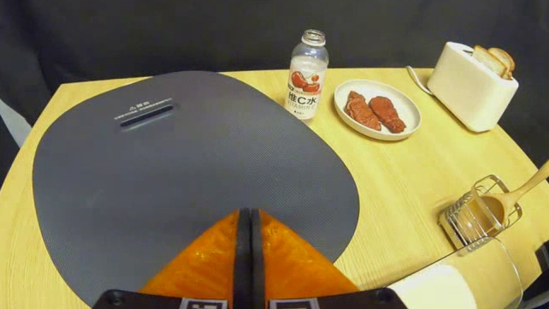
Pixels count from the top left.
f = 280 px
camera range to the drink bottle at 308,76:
426 millimetres
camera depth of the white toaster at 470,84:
508 millimetres
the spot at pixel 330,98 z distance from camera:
603 millimetres
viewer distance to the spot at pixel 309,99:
463 millimetres
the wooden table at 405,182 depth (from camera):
438 millimetres
